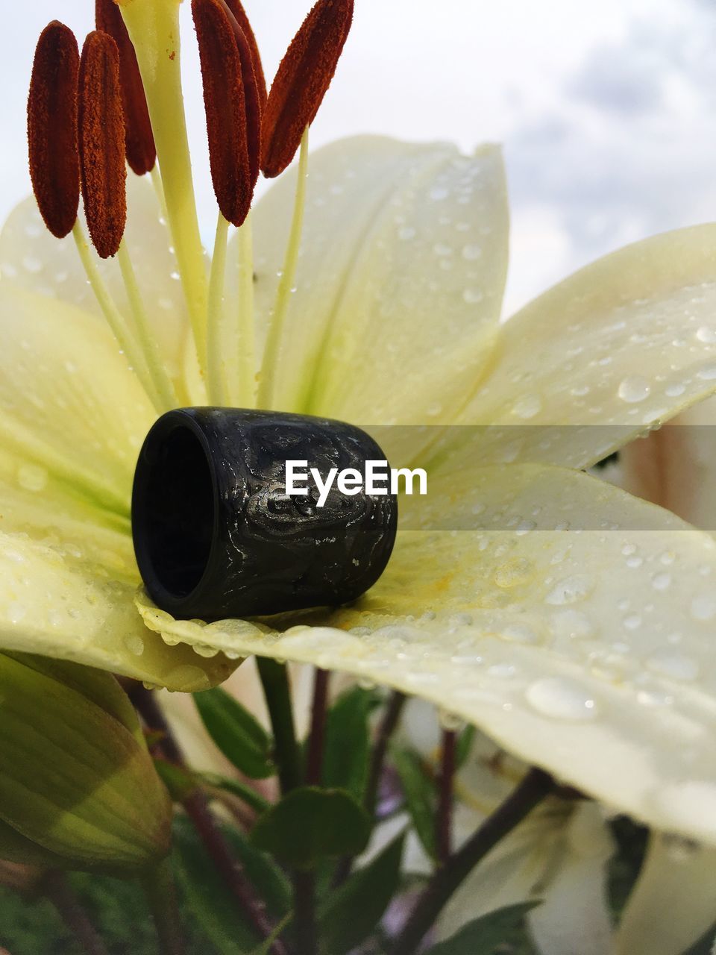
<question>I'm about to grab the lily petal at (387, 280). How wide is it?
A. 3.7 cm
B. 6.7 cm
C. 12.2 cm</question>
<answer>A</answer>
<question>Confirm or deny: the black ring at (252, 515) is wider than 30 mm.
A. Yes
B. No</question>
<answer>B</answer>
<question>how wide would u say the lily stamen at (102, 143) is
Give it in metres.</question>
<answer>0.004 m.</answer>
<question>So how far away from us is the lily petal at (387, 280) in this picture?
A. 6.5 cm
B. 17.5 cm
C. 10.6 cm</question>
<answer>B</answer>
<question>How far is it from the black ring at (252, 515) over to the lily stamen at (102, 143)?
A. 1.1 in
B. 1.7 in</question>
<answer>B</answer>
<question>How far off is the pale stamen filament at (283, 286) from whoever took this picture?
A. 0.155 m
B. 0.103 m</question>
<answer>A</answer>
